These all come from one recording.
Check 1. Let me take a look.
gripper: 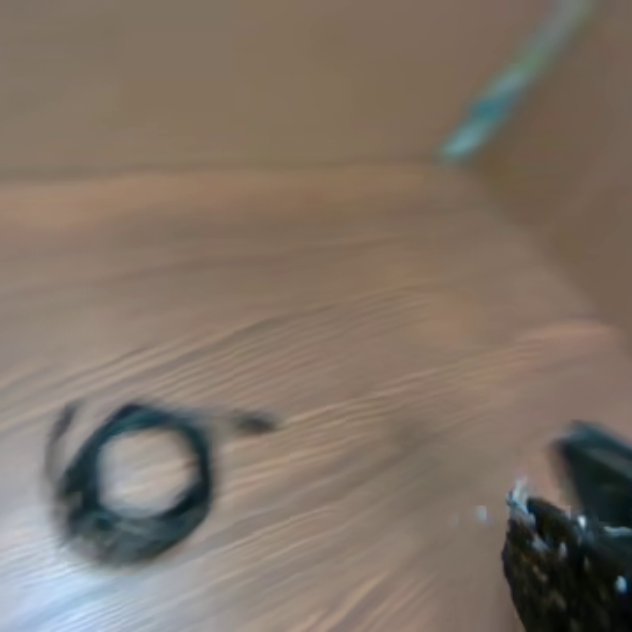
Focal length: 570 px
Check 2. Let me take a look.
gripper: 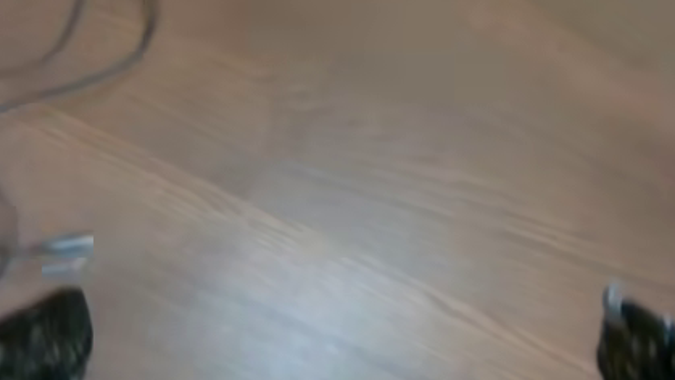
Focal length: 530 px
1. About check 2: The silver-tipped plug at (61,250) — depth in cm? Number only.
39.3
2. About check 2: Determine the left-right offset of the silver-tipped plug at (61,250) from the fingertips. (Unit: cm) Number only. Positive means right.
-22.0
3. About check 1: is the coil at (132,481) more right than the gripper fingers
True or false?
False
